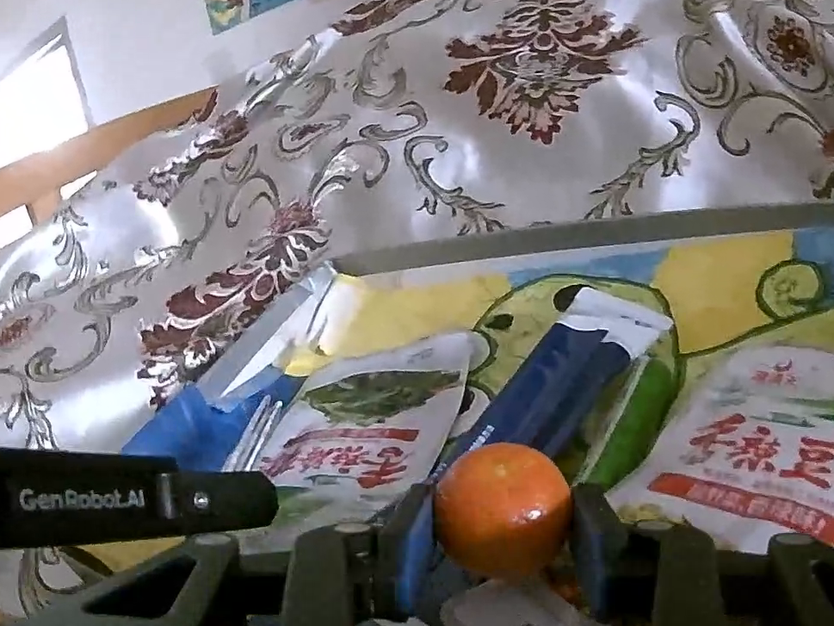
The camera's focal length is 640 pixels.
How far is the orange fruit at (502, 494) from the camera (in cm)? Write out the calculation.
Real span ≈ 2.9 cm
Opposite edges: (502, 443), (502, 578)
Span in the image = 578 − 443 = 135 px
Depth = focal length × real span ÷ span in the image = 640 × 2.9 ÷ 135 = 13.7 cm
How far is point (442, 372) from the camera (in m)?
0.31
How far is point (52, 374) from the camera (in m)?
0.35
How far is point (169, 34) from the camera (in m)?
1.08
